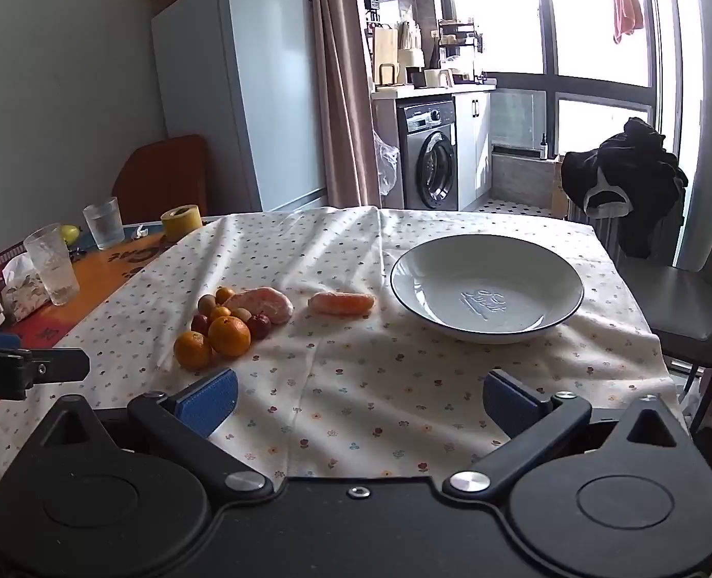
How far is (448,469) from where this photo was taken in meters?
0.241

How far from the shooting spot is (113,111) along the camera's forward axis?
1144mm

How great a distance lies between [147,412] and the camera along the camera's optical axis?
0.254ft

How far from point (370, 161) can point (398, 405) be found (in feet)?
4.364

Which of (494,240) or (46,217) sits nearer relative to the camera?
(494,240)

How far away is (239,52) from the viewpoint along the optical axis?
0.969 meters

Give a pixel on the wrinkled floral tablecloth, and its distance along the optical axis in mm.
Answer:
[348, 403], 307 mm

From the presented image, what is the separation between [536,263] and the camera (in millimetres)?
422

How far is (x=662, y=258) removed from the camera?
103.4 centimetres

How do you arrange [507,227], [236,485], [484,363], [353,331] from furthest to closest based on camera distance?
1. [507,227]
2. [353,331]
3. [484,363]
4. [236,485]

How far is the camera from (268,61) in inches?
41.83

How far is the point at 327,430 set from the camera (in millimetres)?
285

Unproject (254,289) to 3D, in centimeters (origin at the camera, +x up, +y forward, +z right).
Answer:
(0.0, 49.1, -13.2)

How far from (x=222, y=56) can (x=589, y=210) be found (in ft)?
4.278

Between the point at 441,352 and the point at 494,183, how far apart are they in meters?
2.778

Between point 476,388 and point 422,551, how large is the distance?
0.283 m

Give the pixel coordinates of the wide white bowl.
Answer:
(486, 290)

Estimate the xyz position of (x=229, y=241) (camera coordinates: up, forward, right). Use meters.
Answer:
(0.080, 0.623, -0.214)

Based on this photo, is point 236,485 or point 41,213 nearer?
point 236,485
